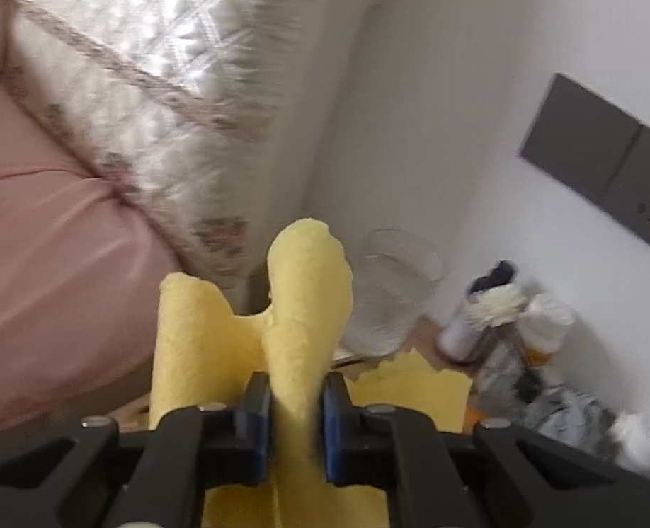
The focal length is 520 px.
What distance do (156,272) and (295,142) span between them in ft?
0.605

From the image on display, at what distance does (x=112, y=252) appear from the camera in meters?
0.489

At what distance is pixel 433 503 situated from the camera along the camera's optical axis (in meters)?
0.064

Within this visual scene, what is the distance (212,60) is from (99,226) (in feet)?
0.675

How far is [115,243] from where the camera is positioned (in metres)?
0.498

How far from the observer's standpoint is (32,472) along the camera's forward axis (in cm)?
6.8

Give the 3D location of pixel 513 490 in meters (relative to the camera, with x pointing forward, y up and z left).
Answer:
(0.068, -0.032, -0.027)

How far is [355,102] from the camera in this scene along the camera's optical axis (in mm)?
525

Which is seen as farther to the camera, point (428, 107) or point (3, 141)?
point (3, 141)

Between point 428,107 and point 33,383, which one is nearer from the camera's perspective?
point 33,383

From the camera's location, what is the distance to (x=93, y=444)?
76 mm

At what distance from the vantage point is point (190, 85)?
459 millimetres

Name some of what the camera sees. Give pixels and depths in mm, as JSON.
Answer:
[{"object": "quilted headboard", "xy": [194, 15], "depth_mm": 435}, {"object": "wall socket", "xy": [625, 165], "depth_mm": 385}]

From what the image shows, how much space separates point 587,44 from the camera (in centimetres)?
37.3

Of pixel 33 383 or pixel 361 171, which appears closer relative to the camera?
pixel 33 383

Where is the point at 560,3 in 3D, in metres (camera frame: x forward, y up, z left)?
(0.374, 0.214, -0.198)

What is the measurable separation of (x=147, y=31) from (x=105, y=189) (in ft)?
0.608

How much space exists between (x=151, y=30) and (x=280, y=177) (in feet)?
0.654
